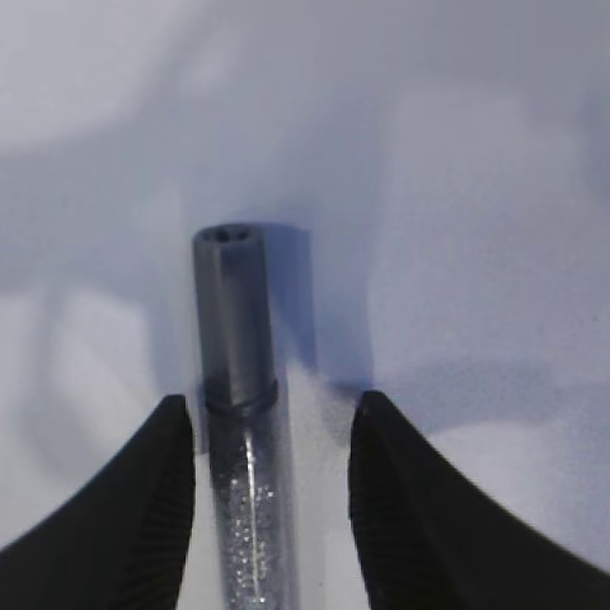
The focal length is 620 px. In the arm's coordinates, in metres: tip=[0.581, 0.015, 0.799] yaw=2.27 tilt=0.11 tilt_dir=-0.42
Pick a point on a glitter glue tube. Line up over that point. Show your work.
Glitter glue tube: at (243, 433)
Going straight down, the gripper lands at: (268, 411)
Gap right in the image ≈ -0.003 m
Gap up in the image ≈ 0.005 m, after correcting for the viewing angle (in raw pixels, the point is below the landing spot)
Image right, in the arm's axes = (cos(yaw), sin(yaw)) = (cos(2.27), sin(2.27)) = (-0.644, 0.765)
Image up, in the arm's axes = (-sin(yaw), cos(yaw)) = (-0.765, -0.644)
Move = gap right × image right + gap up × image up = -0.003 × (-0.644, 0.765) + 0.005 × (-0.765, -0.644) = (-0.002, -0.006) m
New position = tip + move = (0.581, 0.015) + (-0.002, -0.006) = (0.579, 0.009) m
Distance to move = √((-0.002)² + (-0.006)²) = 0.006 m
Already lined up (within 0.02 m)? 0.006 < 0.02, so yes
